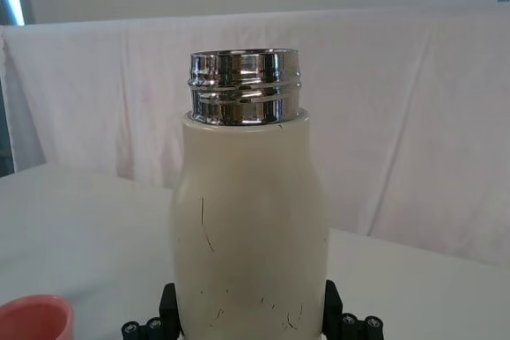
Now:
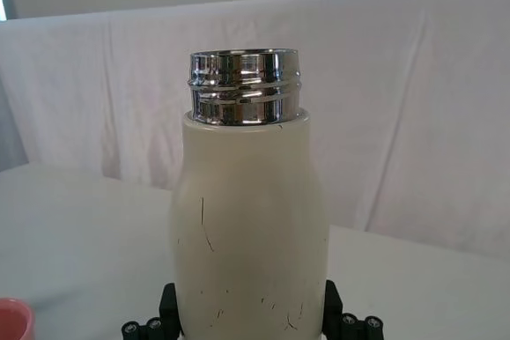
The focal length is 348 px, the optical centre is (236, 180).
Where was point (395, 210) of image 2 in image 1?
[397, 216]
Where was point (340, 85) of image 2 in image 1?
[347, 96]
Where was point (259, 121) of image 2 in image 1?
moved
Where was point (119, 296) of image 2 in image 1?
[138, 293]
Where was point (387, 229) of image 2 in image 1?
[389, 234]
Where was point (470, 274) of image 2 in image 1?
[466, 279]
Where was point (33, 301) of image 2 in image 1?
[61, 297]
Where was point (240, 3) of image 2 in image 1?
[253, 15]
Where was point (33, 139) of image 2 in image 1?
[50, 139]
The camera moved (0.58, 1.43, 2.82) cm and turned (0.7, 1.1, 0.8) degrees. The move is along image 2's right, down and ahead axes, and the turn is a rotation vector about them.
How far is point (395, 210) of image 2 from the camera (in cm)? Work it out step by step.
Same point in image 1: (397, 216)
Lens distortion: small
Without the rotation = (397, 216) rotated by (-0.7, -1.1, -0.8) degrees = (390, 218)
Disparity in y = 218 − 210 = 8 px, too small to triangulate
Depth ≈ 50.1 cm
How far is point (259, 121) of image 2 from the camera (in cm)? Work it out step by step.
Same point in image 1: it moved, so can't triangulate
Depth ≈ 11.2 cm
